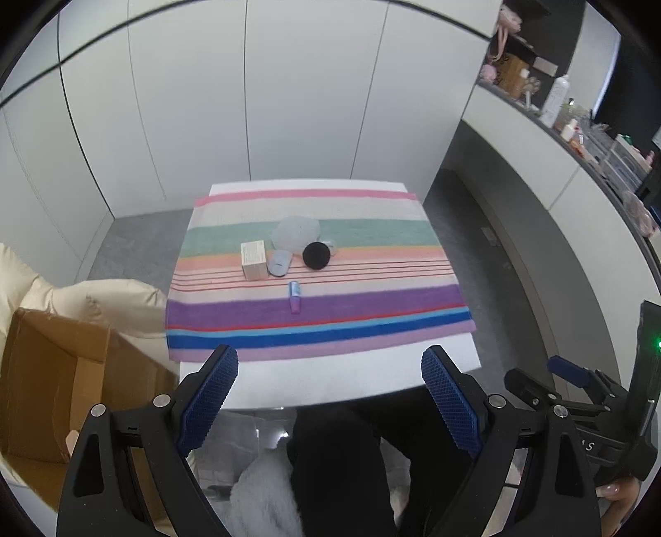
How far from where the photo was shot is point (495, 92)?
61.3 centimetres

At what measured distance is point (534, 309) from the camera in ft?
3.484

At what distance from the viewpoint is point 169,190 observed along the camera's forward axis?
3.348 feet

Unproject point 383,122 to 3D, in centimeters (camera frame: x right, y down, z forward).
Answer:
(22.6, -64.9, 88.4)

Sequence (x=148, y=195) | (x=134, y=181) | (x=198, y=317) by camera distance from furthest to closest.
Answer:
(x=148, y=195), (x=134, y=181), (x=198, y=317)

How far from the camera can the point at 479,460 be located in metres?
0.046

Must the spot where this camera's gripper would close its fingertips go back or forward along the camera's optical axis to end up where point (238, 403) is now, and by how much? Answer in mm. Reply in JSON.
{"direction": "forward", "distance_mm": 207}

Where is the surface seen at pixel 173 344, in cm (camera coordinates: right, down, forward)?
(-26.4, 10.9, 36.4)

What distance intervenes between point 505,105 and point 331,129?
698mm

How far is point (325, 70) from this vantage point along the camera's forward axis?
68.0cm

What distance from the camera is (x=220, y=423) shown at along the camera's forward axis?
67.8 cm

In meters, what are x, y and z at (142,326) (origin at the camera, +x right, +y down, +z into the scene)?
(-0.348, 0.085, 0.375)

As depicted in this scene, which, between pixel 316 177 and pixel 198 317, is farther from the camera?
pixel 316 177

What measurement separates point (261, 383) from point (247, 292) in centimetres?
16.5

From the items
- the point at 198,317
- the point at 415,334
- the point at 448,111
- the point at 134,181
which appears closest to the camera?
the point at 198,317

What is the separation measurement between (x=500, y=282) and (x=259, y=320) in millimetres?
1270

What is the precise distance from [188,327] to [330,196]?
443 millimetres

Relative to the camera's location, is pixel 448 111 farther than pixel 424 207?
No

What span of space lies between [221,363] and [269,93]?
0.982 metres

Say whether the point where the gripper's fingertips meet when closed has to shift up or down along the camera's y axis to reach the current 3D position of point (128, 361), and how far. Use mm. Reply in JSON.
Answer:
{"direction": "down", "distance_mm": 65}

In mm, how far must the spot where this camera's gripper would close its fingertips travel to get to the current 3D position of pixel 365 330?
311

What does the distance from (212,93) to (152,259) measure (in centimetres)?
76.0

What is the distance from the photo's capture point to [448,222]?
52.21 inches

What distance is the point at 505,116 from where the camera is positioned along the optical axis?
23.30 inches

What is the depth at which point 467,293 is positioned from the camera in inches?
42.03

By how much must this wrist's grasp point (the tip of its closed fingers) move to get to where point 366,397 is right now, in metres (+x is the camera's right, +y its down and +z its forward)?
(0.060, 0.152, 0.242)

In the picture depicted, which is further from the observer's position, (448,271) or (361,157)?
(361,157)
